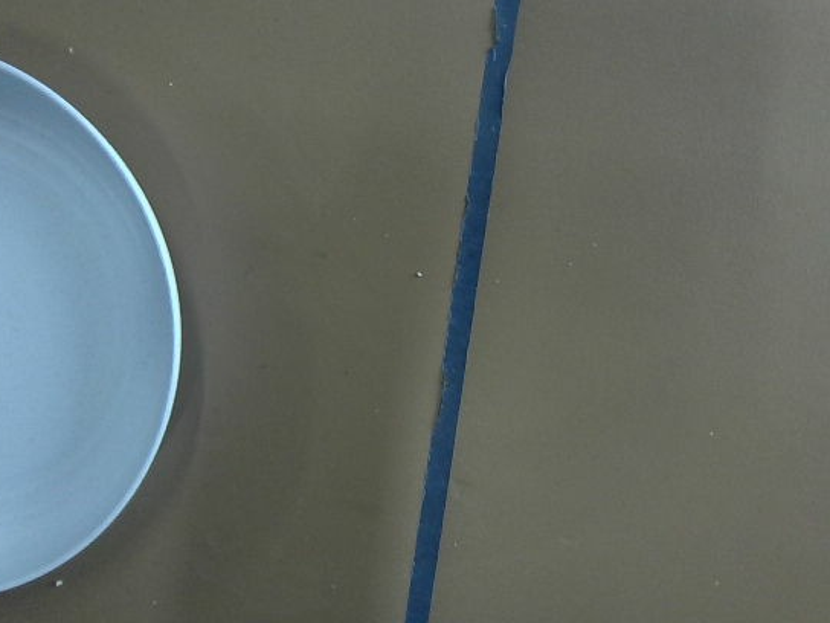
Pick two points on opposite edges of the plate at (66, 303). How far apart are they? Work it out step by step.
Actual size: about 18.2 cm
Edge pixels: (67, 104), (67, 559)
Size in pixels = 559 - 104 = 455 px
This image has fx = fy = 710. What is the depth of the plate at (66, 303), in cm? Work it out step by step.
Distance = focal length * actual size / size in pixels = 710 * 18.2 / 455 = 28.4 cm
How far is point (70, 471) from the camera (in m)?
0.295
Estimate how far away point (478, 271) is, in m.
0.293
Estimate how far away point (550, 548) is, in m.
0.300
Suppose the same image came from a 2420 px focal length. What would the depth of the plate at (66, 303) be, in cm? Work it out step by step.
Distance = focal length * actual size / size in pixels = 2420 * 18.2 / 455 = 96.8 cm
